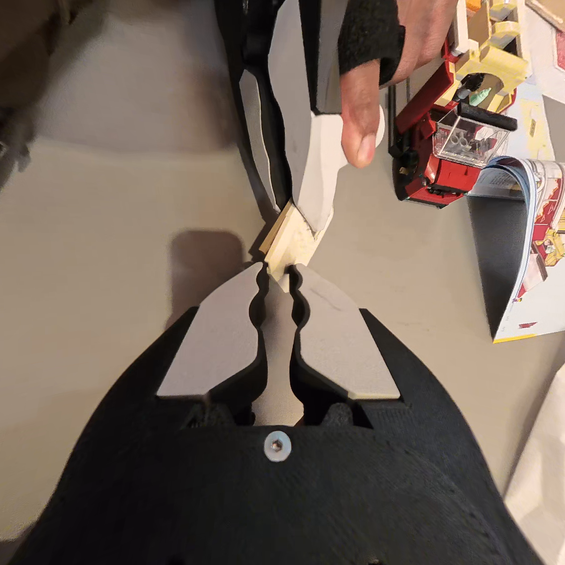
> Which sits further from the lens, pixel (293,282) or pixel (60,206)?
Given pixel (60,206) and pixel (293,282), the farther one from the lens is pixel (60,206).
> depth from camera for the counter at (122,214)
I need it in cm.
The distance from the camera to the counter at (122,214) comes out to 15.6 cm.
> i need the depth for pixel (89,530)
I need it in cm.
The estimated depth of pixel (89,530) from the camera is 3.9 cm.
